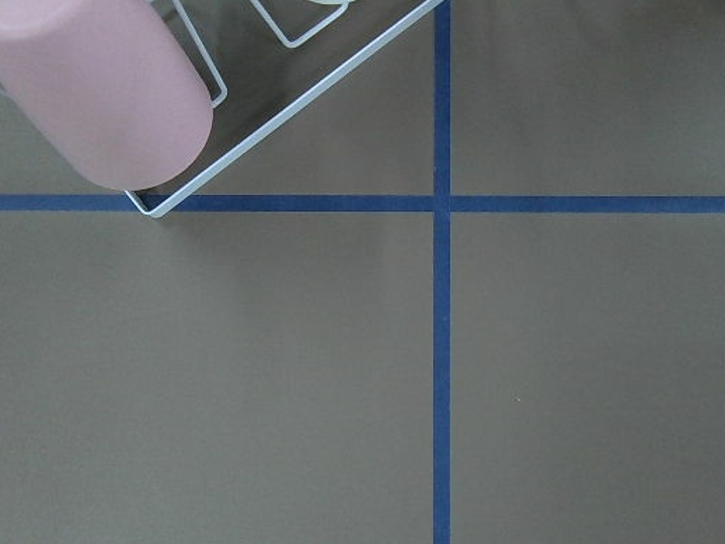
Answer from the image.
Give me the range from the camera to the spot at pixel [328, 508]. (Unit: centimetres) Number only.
38
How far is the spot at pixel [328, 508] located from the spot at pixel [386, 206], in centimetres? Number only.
18
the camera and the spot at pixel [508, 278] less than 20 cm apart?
No
